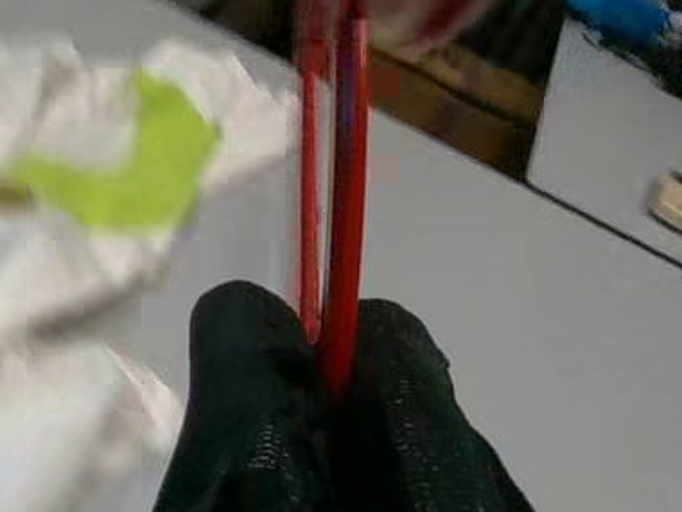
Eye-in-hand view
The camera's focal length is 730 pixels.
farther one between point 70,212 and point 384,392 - point 70,212
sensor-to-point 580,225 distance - 63 centimetres
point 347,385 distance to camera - 8 centimetres
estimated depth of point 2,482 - 22 centimetres
